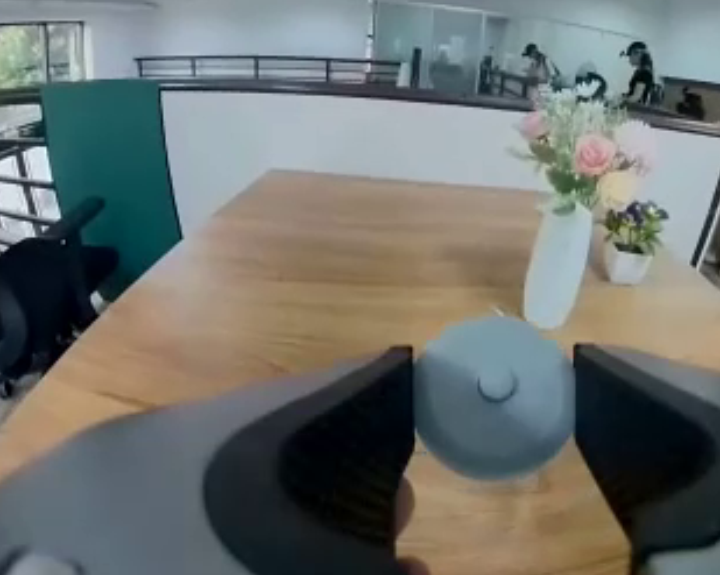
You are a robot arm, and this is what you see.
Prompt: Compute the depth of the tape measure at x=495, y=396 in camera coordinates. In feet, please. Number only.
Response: 0.3

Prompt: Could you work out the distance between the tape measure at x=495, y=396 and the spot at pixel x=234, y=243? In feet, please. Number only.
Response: 2.0

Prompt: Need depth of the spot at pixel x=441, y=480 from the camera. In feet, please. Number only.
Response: 1.0

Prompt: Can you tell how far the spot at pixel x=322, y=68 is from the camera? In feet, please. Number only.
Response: 16.5

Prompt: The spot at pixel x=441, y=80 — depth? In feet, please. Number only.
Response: 16.0

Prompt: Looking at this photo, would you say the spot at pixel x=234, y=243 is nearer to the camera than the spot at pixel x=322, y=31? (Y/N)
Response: Y

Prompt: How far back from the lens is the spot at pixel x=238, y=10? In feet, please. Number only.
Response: 15.1

